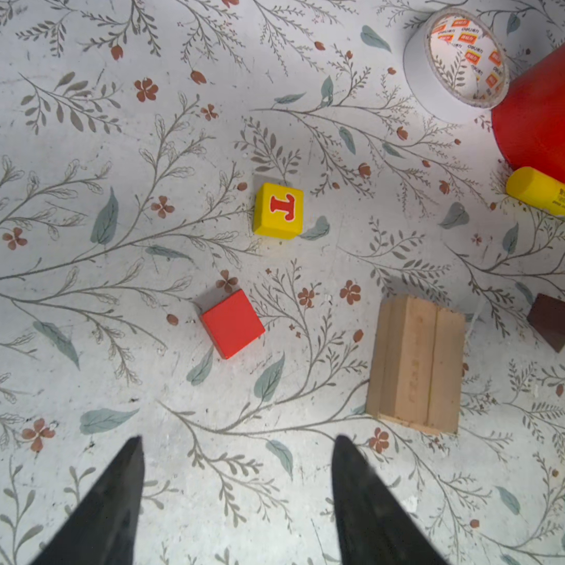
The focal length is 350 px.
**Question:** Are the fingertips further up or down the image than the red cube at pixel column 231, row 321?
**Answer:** The fingertips are further down in the image.

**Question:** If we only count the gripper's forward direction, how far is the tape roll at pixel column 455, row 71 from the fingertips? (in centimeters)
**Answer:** About 30.4 centimeters along the axis.

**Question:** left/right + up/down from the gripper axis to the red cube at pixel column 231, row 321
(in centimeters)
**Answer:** You'd move 0.1 centimeters left and 4.1 centimeters down.

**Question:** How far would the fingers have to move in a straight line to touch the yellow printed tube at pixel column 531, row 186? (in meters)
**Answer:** 0.339 meters from the fingertips.

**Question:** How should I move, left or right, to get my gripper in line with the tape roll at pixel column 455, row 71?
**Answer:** Right!

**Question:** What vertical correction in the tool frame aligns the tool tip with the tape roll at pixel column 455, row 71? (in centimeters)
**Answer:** The gripper should go 8.7 centimeters up.

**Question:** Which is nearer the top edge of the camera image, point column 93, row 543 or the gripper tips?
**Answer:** The gripper tips are nearer the top of the camera image than point column 93, row 543.

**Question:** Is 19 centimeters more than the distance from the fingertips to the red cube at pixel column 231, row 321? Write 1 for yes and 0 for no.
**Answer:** 1

